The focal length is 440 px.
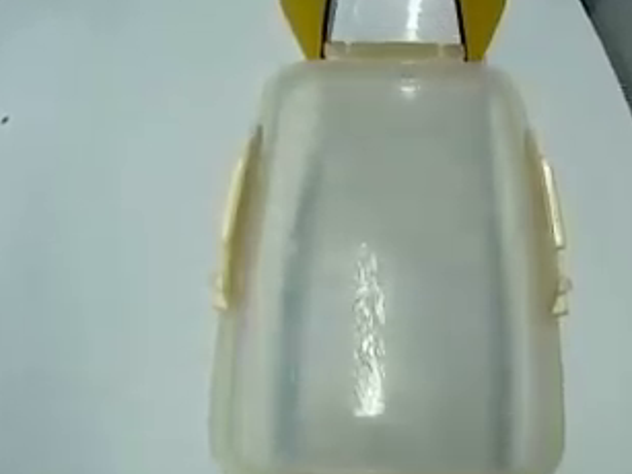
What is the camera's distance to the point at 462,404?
155 mm

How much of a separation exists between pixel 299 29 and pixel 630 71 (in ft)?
1.039

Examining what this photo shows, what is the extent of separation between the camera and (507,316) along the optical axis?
172mm

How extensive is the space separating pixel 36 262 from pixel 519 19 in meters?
0.434

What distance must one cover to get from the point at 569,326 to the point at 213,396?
0.597 ft

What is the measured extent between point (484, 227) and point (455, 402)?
8.3 cm

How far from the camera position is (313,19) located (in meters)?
0.180

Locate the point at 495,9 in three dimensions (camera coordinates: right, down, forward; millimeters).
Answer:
(69, -99, 156)

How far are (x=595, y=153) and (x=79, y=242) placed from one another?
353 mm

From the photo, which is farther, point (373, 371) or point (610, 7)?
point (610, 7)

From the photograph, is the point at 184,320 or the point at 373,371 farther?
the point at 184,320

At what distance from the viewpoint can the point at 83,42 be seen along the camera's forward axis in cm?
44.5

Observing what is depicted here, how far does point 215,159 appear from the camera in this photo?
285 millimetres

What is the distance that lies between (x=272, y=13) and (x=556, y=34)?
25.1 cm

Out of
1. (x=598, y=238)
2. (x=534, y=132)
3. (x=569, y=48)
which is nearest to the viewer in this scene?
(x=598, y=238)

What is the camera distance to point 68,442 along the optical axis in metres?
0.212

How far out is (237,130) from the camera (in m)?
0.294

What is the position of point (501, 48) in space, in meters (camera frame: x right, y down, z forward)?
(0.136, -0.154, 0.300)

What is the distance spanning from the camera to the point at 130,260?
26.0 cm

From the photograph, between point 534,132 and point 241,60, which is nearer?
point 534,132

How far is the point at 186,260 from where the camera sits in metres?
0.250

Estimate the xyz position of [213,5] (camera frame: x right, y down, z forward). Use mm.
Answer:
(-117, -243, 405)

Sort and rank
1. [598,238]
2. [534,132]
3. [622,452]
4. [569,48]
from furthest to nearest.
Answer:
[569,48], [534,132], [598,238], [622,452]
